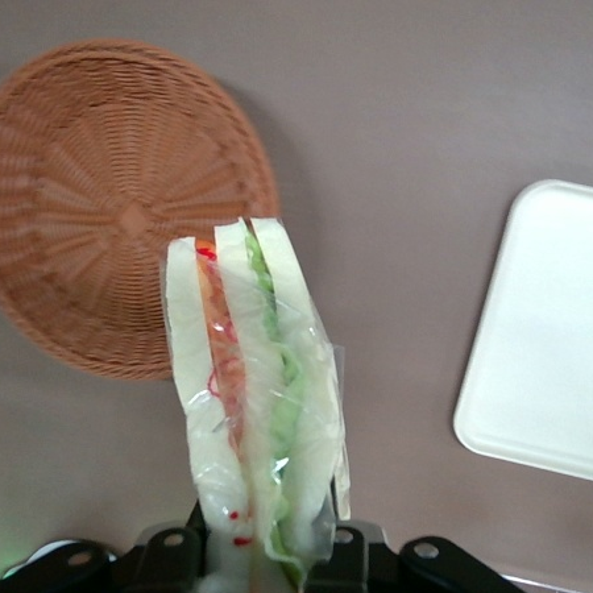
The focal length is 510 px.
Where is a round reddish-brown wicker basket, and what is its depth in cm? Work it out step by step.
Pixel: (110, 152)
Edges: (18, 327), (194, 66)
Apparent size = √((194 - 18)² + (327 - 66)²) = 315 px
Physical size ≈ 29.0 cm
Distance from the camera = focal length · physical size / apparent size = 510 · 29.0 / 315 = 47.0 cm
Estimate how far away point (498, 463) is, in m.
0.517
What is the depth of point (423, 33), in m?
0.436
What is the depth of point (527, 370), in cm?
48.9
